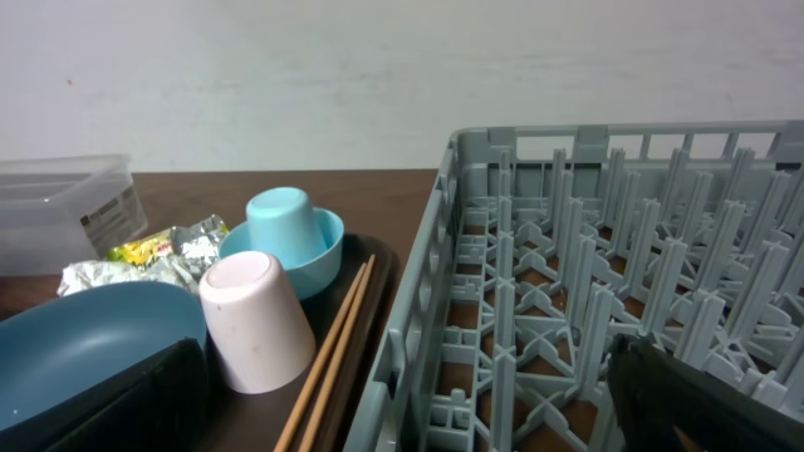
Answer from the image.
(1) Suppose the camera sits at the origin with axes x forward, y left, z up. Where, in inches, is the white cup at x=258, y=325?
Solution: (10.6, 3.7, -2.6)
